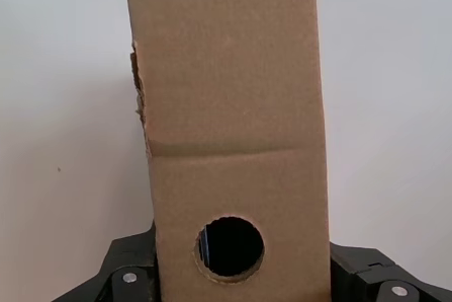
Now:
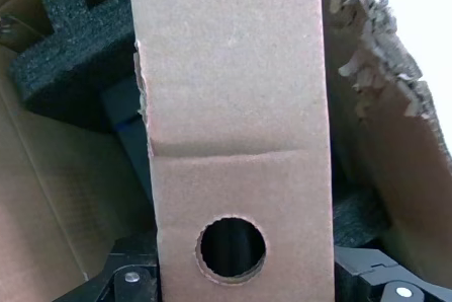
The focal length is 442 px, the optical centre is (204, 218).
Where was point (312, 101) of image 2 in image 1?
moved
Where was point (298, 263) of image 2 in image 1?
moved
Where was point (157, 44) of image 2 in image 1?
moved
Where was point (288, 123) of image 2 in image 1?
moved
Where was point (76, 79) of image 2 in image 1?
out of view
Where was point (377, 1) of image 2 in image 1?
out of view
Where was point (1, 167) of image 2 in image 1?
out of view
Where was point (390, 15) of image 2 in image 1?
out of view
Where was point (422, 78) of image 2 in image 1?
out of view
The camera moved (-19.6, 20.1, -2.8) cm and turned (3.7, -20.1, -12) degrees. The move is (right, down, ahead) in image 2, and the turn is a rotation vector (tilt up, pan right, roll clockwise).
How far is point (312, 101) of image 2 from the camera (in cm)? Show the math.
In image 1: it moved, so can't triangulate
Estimated depth ≈ 12.2 cm
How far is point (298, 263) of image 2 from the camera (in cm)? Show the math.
In image 1: it moved, so can't triangulate
Estimated depth ≈ 12.9 cm
